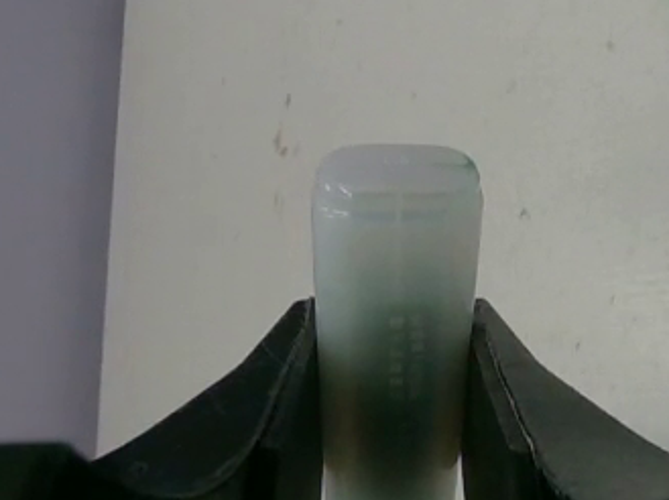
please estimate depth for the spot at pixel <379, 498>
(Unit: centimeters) 13.3 cm
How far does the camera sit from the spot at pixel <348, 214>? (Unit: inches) 4.2 in
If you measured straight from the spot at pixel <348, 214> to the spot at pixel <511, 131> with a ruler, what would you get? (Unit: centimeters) 30.9 cm
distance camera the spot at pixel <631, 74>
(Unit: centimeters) 34.4 cm
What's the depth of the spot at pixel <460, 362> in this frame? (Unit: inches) 4.8 in
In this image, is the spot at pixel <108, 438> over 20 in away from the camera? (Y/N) Y
